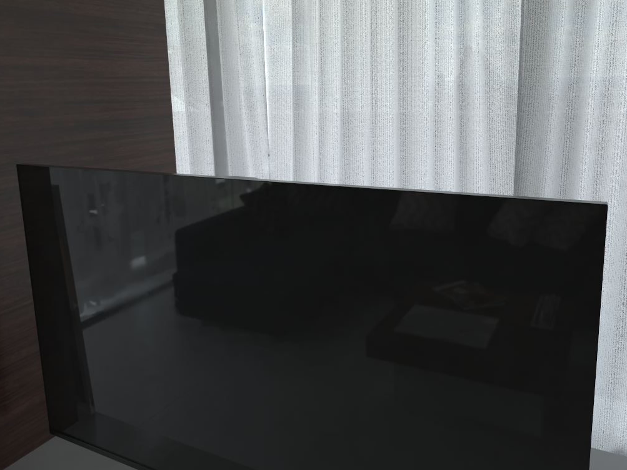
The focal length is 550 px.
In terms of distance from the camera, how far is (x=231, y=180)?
3.30 ft

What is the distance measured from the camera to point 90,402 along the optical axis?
1366 millimetres

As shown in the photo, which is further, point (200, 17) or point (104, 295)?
point (200, 17)

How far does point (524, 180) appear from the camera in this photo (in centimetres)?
202

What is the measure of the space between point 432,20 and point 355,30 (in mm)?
318

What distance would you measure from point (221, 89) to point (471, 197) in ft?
6.70

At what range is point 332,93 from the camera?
236 cm

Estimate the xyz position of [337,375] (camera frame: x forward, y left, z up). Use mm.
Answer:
(1000, -42, -247)

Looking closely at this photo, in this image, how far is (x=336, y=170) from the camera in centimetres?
246

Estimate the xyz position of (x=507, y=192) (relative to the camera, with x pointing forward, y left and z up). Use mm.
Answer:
(2094, -740, 161)

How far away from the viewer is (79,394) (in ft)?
4.52

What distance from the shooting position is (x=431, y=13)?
2.08 metres

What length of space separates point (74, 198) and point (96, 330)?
1.02ft

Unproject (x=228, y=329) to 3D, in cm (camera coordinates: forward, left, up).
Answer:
(110, 17, -18)

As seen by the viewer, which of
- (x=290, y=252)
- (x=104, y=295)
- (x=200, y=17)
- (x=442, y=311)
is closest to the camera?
(x=442, y=311)

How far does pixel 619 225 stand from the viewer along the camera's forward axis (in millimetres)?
1932

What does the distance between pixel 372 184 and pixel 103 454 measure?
142 centimetres

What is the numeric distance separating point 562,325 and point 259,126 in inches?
77.5

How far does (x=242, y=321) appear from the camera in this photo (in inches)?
42.3

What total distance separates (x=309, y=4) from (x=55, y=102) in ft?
4.05

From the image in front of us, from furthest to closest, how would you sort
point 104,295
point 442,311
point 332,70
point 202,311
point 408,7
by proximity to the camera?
point 332,70
point 408,7
point 104,295
point 202,311
point 442,311

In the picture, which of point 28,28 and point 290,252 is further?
point 28,28

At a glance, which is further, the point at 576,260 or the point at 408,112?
the point at 408,112
